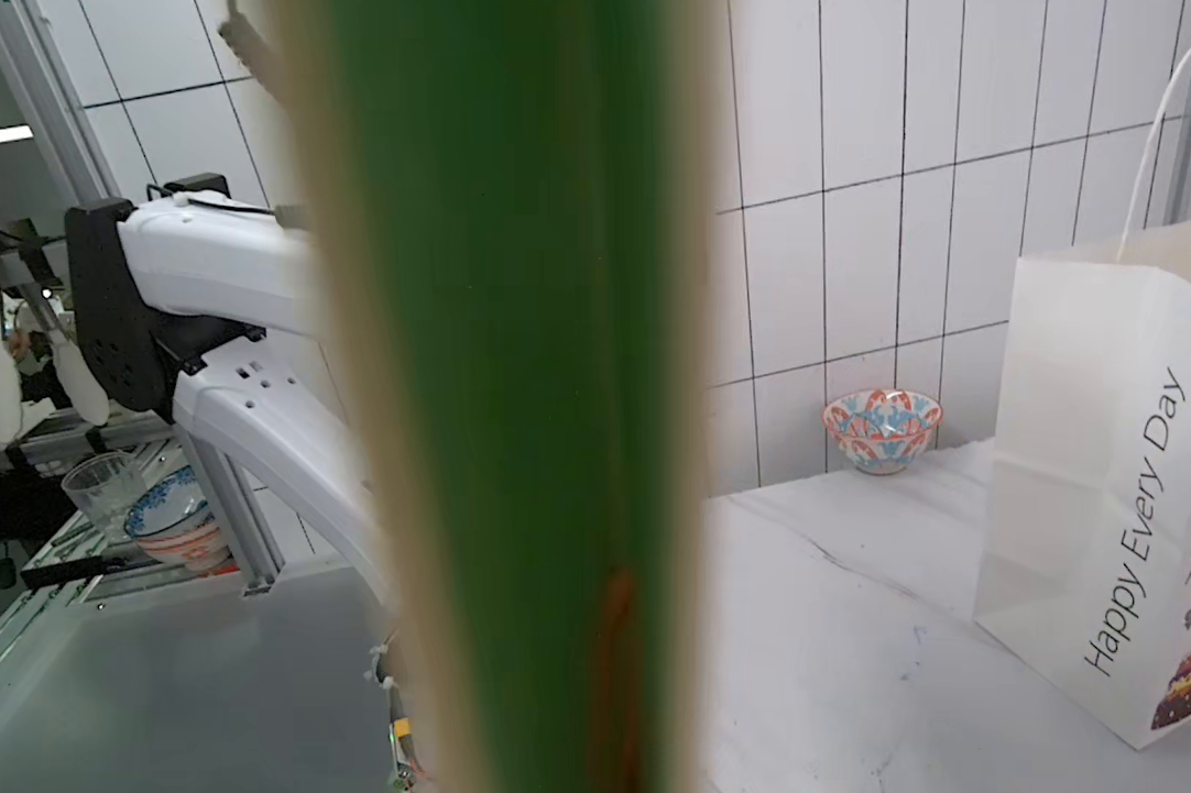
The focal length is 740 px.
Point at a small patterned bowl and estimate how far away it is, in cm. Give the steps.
Pixel: (882, 425)
Edge pixels: (829, 432), (933, 432)
Size in the image = 933 − 829 = 104 px
Physical size ≈ 10.2 cm
Distance from the camera = focal length × physical size ÷ size in the image = 740 × 10.2 ÷ 104 = 72.6 cm
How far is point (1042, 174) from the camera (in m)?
0.734
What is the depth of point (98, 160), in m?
0.586
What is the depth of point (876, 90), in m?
0.672
